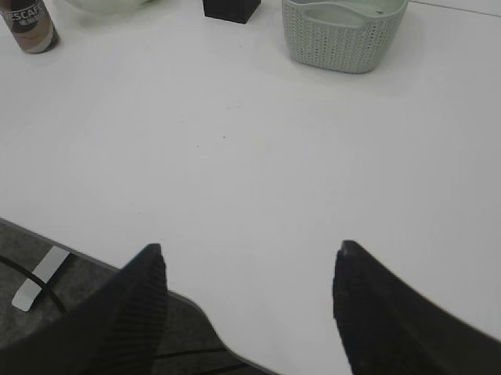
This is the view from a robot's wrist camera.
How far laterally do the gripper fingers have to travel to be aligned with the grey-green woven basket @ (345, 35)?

124 mm to the right

